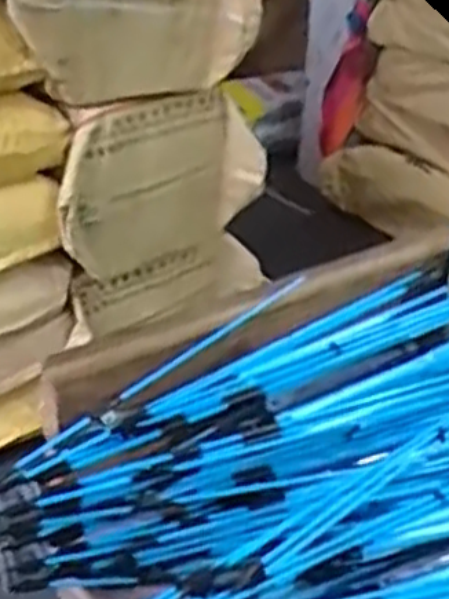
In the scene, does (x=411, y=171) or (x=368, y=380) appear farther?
(x=411, y=171)

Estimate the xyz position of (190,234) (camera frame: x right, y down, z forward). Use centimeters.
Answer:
(-6.4, -12.1, 166.5)

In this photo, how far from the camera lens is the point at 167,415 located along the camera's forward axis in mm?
428

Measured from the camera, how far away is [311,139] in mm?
2443

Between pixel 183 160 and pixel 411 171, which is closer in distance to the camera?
pixel 183 160

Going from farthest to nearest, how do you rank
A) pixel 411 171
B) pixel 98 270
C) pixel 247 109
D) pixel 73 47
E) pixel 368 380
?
pixel 247 109
pixel 411 171
pixel 98 270
pixel 73 47
pixel 368 380

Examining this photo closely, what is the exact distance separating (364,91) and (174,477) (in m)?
2.00

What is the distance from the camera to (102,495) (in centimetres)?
41.7

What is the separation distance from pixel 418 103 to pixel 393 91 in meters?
0.09

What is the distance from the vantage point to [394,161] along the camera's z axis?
7.250 feet

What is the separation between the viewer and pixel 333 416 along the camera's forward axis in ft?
1.53

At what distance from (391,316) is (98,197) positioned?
1046 mm

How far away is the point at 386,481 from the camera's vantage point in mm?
466

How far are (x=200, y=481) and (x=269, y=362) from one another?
0.07 metres

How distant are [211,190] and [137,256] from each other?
0.19m

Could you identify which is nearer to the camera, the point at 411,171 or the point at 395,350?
the point at 395,350

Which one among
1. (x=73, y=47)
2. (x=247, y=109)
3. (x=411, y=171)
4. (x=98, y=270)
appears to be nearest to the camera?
(x=73, y=47)

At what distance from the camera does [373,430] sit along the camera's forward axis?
0.47 metres

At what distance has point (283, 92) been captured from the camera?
2713 millimetres

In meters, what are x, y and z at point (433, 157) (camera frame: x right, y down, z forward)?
(0.484, -0.330, 2.113)

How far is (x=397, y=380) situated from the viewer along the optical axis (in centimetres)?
48.2

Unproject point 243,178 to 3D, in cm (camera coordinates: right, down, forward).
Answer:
(3.2, -21.3, 157.3)

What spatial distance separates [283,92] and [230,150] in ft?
3.76
